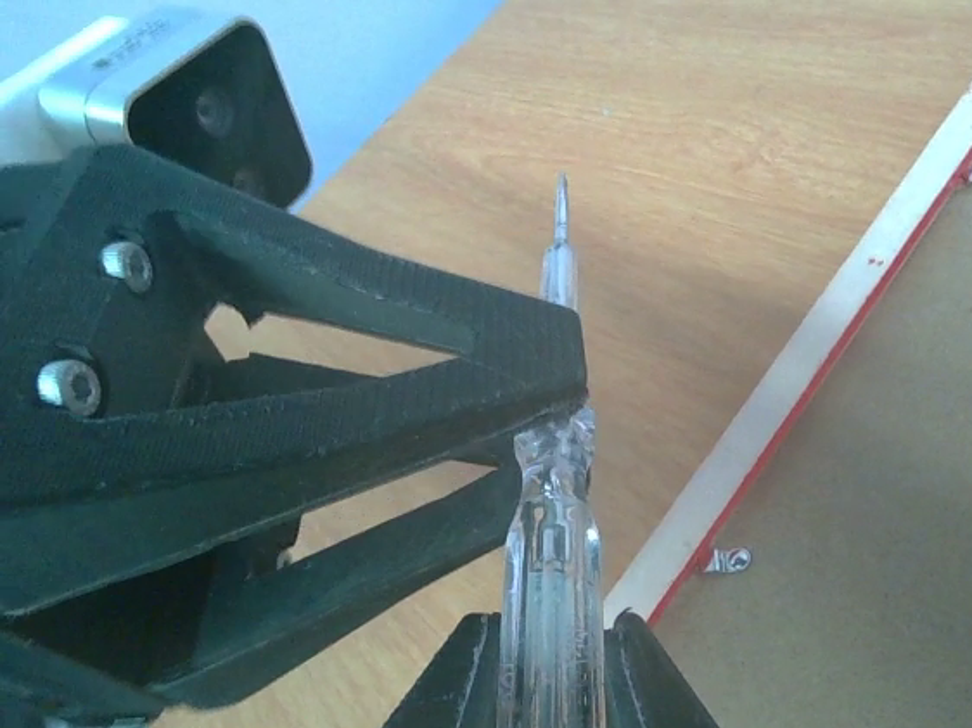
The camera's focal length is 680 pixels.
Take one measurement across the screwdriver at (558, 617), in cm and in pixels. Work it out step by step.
Real size ~ 1.2 cm
Edge pixels: (502, 617), (601, 617)
Size in the image = 601 - 502 = 99 px
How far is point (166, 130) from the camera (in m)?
0.128
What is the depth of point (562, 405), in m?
0.097
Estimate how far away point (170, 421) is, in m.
0.077
